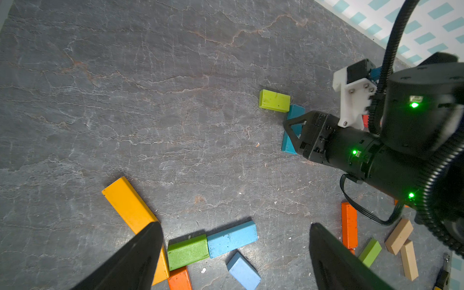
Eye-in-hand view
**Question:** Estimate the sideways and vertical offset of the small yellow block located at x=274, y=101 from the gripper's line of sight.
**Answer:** 77 mm right, 12 mm up

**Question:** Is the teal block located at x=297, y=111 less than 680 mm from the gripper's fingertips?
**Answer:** yes

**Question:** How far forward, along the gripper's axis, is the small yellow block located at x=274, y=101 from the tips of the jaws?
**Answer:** 243 mm

